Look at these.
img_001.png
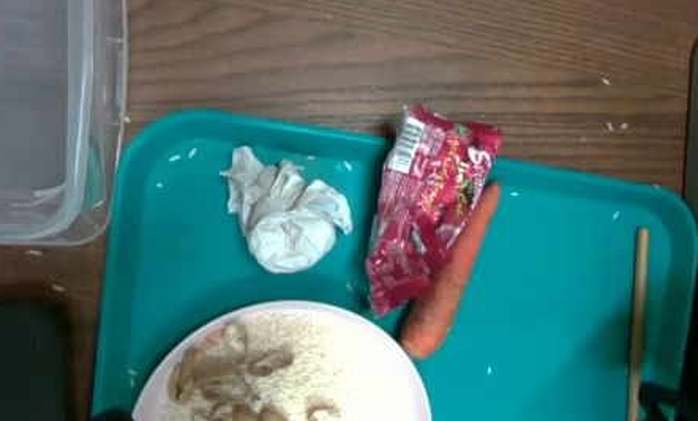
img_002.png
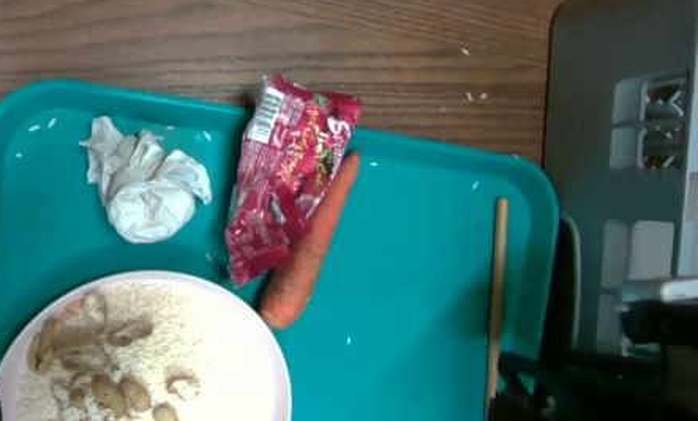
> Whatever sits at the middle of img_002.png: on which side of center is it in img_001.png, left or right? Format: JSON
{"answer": "right"}
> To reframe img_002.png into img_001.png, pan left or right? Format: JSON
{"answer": "left"}
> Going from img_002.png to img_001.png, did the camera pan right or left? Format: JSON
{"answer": "left"}
